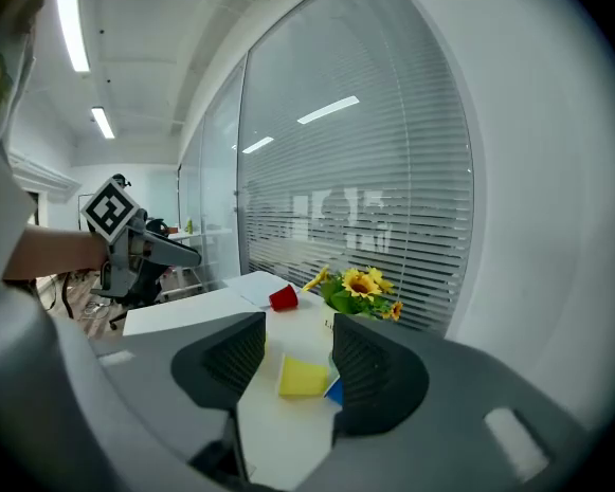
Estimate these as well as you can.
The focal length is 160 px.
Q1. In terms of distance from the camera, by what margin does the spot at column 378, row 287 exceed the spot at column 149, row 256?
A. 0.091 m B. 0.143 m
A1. B. 0.143 m

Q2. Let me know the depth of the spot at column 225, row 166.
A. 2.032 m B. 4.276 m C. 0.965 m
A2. C. 0.965 m

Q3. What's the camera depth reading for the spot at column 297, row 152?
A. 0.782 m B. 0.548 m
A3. B. 0.548 m

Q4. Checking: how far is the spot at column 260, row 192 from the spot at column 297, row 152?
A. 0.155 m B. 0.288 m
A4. B. 0.288 m

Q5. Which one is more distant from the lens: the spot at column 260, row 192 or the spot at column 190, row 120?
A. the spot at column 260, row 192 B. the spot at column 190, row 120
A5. B. the spot at column 190, row 120

